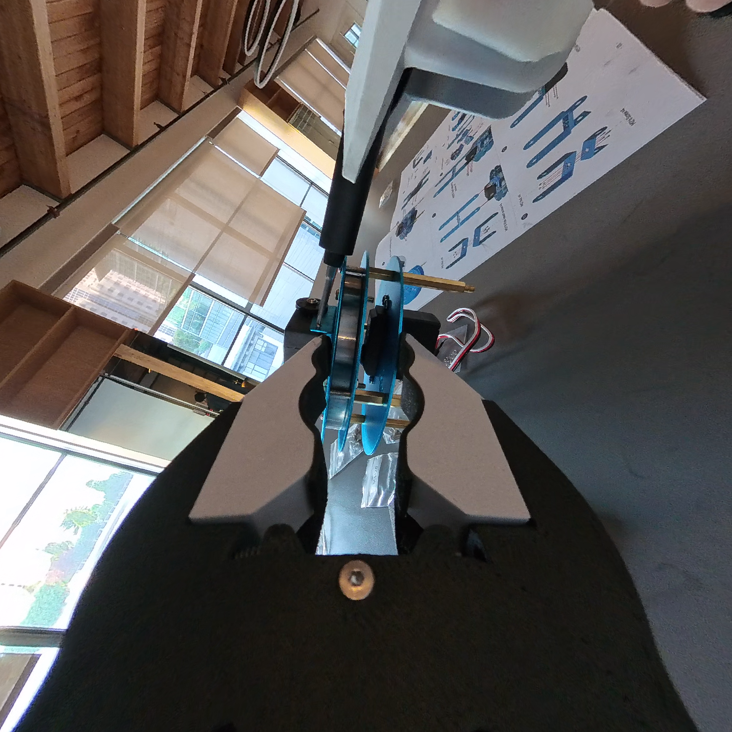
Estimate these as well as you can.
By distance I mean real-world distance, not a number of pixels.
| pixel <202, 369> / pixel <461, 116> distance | 128 in |
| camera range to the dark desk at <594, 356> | 6 in |
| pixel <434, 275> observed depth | 12 in |
